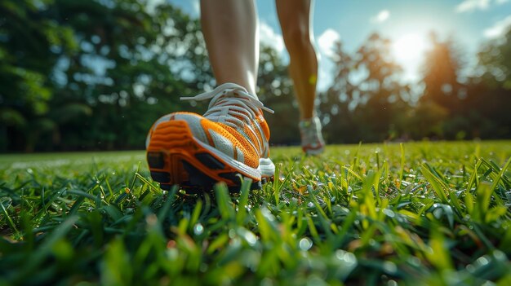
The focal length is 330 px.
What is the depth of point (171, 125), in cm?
45.0
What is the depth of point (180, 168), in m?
0.453
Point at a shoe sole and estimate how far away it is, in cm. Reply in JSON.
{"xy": [196, 162], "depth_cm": 44.9}
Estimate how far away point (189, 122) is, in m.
0.458
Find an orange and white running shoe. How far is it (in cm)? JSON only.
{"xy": [212, 143], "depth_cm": 46.9}
